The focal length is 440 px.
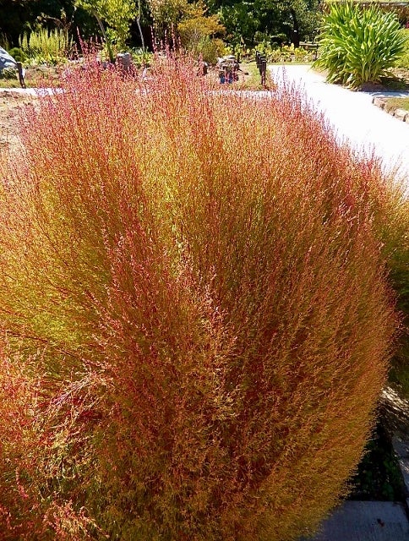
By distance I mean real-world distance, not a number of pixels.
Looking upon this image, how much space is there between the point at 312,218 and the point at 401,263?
3.72 feet

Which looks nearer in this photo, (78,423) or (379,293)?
(78,423)

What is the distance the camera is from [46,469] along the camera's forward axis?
1321 millimetres

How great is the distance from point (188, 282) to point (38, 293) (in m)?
0.62

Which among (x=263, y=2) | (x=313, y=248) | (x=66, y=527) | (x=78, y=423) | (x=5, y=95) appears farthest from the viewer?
(x=263, y=2)

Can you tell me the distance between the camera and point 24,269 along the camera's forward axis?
1.69m

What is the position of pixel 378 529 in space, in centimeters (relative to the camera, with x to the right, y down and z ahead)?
(80, 119, 202)

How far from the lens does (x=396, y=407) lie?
2721 millimetres

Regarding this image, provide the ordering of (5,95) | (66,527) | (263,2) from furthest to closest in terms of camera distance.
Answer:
1. (263,2)
2. (5,95)
3. (66,527)

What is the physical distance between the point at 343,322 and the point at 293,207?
0.52m

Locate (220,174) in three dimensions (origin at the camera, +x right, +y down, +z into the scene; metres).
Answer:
(0.07, -0.41, 1.88)

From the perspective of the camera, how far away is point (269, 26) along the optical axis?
22141mm

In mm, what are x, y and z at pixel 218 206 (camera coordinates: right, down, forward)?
(56, -254, 1745)

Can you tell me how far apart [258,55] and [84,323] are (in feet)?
45.1

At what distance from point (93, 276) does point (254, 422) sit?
2.59 feet

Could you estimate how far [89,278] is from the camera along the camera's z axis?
166 centimetres

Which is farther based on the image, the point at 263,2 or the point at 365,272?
the point at 263,2

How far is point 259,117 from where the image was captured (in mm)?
2281

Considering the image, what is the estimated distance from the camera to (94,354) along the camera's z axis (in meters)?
1.55

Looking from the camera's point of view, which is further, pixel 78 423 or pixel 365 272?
pixel 365 272

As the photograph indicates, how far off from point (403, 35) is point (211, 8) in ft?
43.2

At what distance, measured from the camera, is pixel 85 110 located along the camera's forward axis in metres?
1.97

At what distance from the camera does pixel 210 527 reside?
4.64 ft
